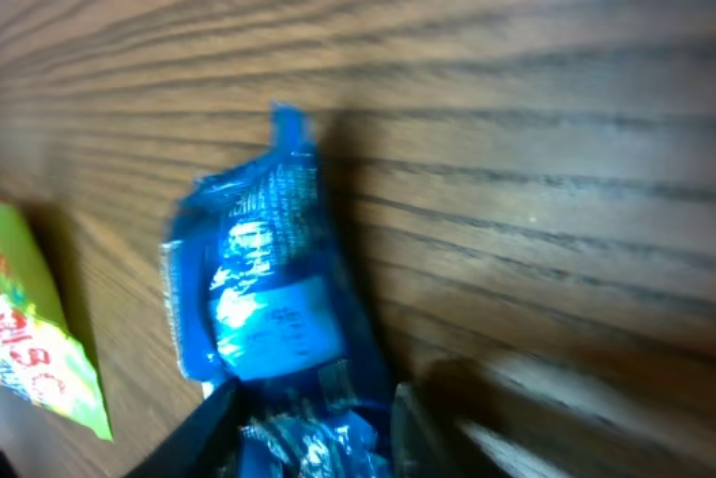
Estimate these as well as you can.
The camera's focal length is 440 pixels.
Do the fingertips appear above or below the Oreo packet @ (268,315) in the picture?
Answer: Below
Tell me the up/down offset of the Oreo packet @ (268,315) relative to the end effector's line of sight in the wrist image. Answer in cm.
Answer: Up: 2.2 cm
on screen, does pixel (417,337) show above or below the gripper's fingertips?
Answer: Above
